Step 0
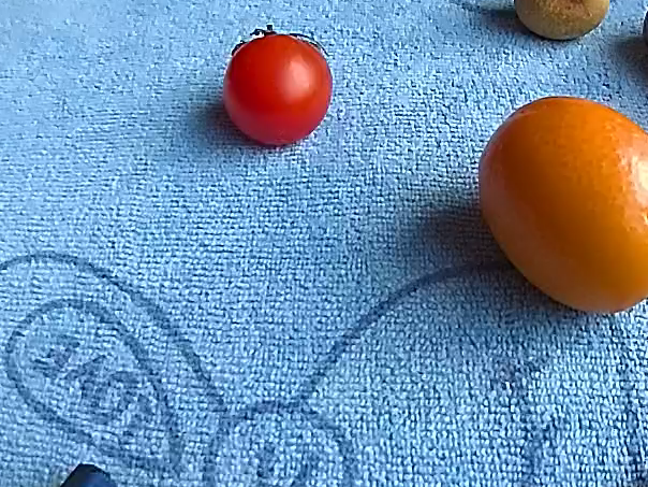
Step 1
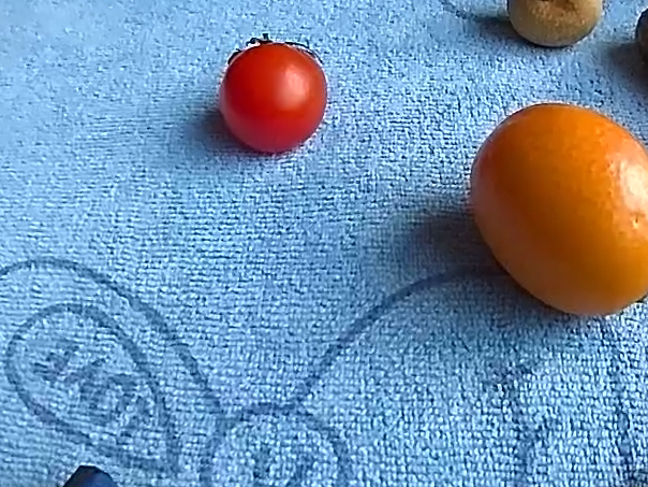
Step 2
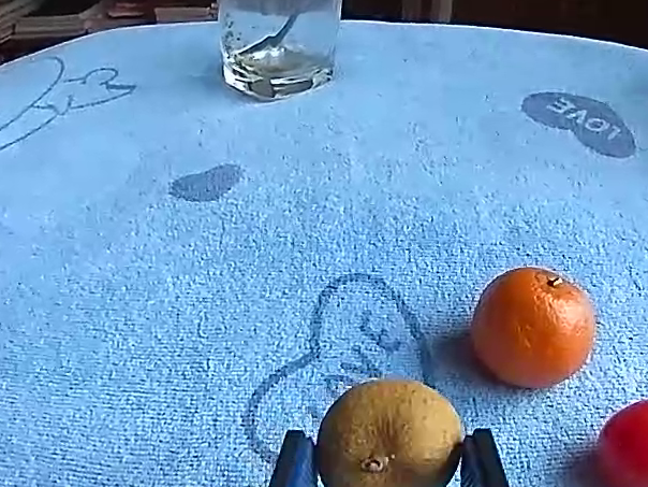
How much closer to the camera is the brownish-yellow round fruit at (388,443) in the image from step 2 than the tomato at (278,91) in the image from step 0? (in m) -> 0.032 metres
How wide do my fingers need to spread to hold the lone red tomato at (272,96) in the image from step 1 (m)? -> 0.026 metres
